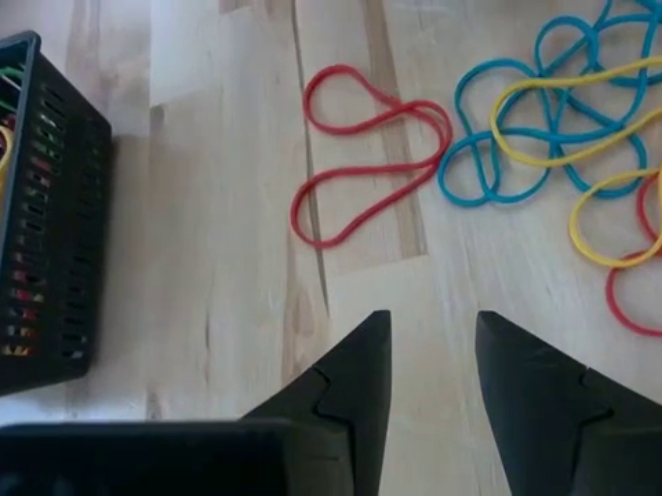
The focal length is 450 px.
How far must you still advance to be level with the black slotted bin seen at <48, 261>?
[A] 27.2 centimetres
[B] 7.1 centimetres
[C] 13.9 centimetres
[B]
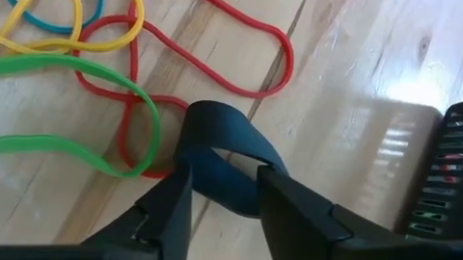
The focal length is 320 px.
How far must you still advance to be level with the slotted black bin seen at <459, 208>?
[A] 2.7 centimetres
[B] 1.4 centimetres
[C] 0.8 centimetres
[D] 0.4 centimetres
[A]
